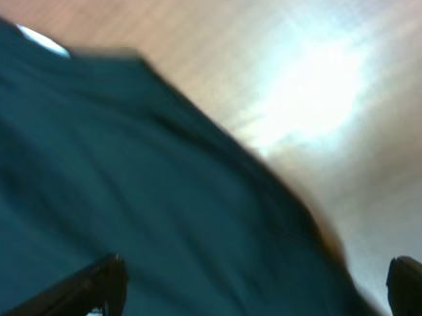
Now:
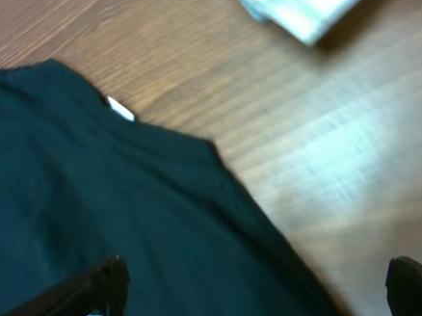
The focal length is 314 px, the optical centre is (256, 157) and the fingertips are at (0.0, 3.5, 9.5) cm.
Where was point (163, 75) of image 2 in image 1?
out of view
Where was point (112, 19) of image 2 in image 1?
out of view
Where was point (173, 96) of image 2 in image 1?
[89, 12]
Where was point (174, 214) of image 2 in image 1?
[122, 133]
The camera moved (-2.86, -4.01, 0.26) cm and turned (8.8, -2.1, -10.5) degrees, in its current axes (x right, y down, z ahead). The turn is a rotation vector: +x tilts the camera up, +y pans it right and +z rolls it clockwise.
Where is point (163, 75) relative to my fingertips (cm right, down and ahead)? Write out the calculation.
Same point in image 1: out of view, so can't triangulate
Depth by eye ≈ 23.0 cm
Right of the camera = (x - centre x) × depth / focal length = (163 - 256) × 23.0 / 314 = -6.8 cm
Down from the camera = (y - centre y) × depth / focal length = (75 - 157) × 23.0 / 314 = -6.0 cm
From the fingertips = (right, down, depth) - fingertips = (-6.8, -6.0, 23.0) - (0.0, 3.5, 9.5) = (-6.8, -9.5, 13.5) cm
Between the fingers? no
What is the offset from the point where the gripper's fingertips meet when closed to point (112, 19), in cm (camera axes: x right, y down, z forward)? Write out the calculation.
Same point in image 1: out of view, so can't triangulate
Depth by eye ≈ 25.0 cm
Right of the camera ≈ -11.6 cm
Down from the camera ≈ -11.1 cm
From the fingertips = (right, down, depth) - fingertips = (-11.6, -11.1, 25.0) - (0.0, 3.5, 9.5) = (-11.6, -14.6, 15.5) cm
Between the fingers? no
